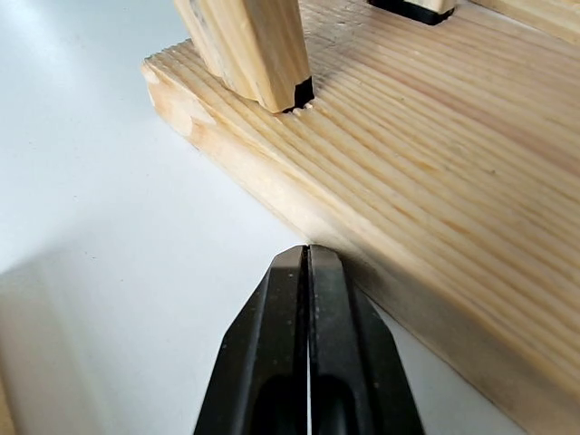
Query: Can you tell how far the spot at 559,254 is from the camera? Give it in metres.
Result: 0.064 metres
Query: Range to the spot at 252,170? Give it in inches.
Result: 3.7 inches
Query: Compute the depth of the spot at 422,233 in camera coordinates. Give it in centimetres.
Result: 6.8 centimetres
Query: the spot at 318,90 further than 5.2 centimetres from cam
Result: Yes
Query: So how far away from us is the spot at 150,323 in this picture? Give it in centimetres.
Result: 8.2 centimetres
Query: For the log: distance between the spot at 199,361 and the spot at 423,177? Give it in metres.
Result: 0.080 metres
